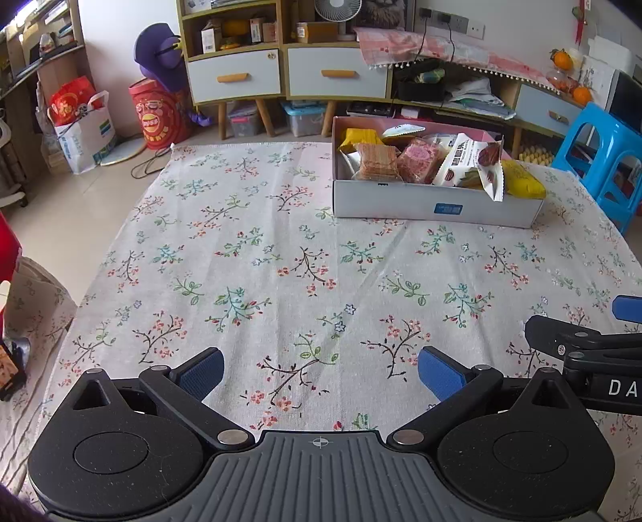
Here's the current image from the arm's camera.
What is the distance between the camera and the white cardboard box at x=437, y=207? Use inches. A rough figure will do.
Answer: 12 inches
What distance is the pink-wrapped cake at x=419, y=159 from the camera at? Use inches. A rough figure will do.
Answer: 12 inches
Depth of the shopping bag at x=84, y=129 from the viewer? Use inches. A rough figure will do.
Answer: 39 inches
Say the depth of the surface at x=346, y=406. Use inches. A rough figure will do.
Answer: 8 inches
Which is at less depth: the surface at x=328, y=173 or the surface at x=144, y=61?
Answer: the surface at x=328, y=173
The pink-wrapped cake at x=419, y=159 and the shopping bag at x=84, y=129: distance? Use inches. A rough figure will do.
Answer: 62 inches
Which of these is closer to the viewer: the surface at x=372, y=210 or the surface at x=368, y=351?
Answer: the surface at x=368, y=351
